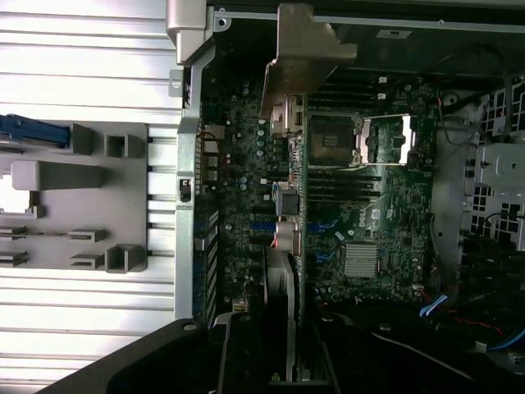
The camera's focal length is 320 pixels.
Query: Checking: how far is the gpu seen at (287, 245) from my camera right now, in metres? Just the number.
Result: 0.144
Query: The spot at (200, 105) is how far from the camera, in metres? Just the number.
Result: 0.292
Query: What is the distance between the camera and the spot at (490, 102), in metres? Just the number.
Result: 0.418
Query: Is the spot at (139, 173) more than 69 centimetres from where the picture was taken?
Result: nope
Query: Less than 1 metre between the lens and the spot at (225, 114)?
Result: yep
